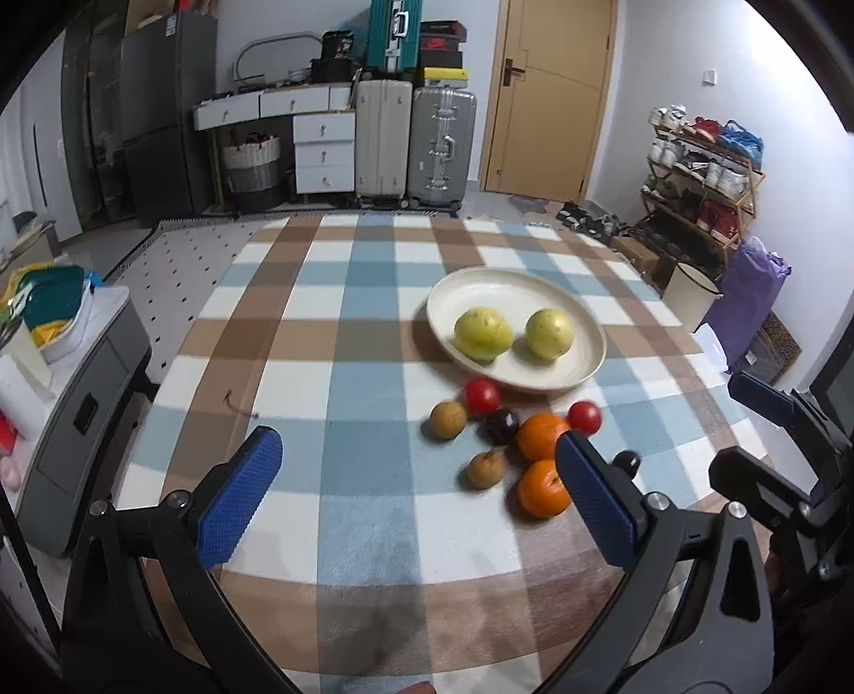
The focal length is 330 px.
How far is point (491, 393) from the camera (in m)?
0.31
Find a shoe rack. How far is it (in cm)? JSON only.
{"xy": [656, 203], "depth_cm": 168.6}
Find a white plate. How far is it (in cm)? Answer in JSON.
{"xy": [511, 292], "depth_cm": 49.6}
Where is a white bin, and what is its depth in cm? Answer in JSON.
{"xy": [689, 294], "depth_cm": 123.5}
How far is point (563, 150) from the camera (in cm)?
281.1
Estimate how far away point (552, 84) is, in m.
2.29
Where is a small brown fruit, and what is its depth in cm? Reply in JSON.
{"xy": [449, 415], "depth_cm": 29.1}
